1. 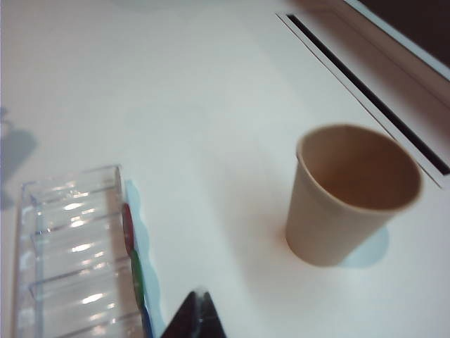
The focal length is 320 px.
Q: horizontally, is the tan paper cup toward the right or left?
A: Right
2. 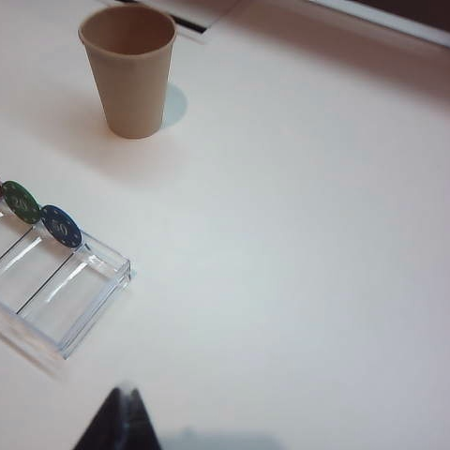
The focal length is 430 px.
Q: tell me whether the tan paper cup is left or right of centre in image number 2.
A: Left
